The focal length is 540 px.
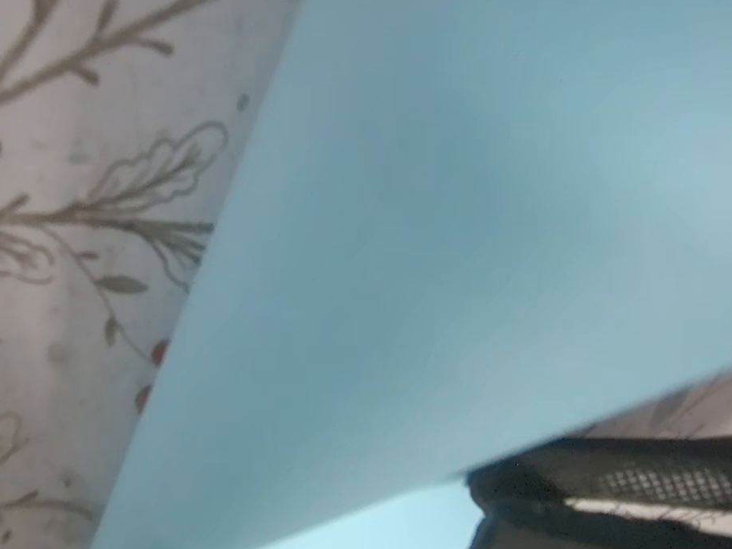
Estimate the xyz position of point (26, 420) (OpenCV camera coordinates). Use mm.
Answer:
(-43, 18, 60)

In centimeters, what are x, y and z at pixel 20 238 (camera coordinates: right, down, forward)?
(-3.8, -0.4, 5.3)

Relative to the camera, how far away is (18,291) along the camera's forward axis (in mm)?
55

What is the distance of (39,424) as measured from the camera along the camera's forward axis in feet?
0.202

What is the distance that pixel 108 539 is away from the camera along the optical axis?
75 millimetres

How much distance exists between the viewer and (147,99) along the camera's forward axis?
5.7cm

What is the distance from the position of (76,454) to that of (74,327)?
19 mm

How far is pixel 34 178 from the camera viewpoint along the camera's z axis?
52 millimetres

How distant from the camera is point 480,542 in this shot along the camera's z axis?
0.106 meters

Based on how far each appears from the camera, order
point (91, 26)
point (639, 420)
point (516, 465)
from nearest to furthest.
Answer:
point (91, 26)
point (516, 465)
point (639, 420)

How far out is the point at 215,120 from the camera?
63 millimetres

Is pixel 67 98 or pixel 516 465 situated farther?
pixel 516 465

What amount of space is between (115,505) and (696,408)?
0.149 m

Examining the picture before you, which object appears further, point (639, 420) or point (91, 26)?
point (639, 420)

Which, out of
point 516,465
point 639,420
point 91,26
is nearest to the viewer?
point 91,26

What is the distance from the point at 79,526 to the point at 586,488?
9.4cm

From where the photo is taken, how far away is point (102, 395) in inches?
2.59

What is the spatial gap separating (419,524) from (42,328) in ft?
0.295

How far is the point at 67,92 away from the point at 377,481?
83 mm

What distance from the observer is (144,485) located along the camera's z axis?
7.5 centimetres

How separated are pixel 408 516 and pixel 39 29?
0.106 metres

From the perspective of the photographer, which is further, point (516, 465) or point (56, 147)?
point (516, 465)

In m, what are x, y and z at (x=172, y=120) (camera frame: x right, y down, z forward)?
(-0.022, -0.017, 0.060)
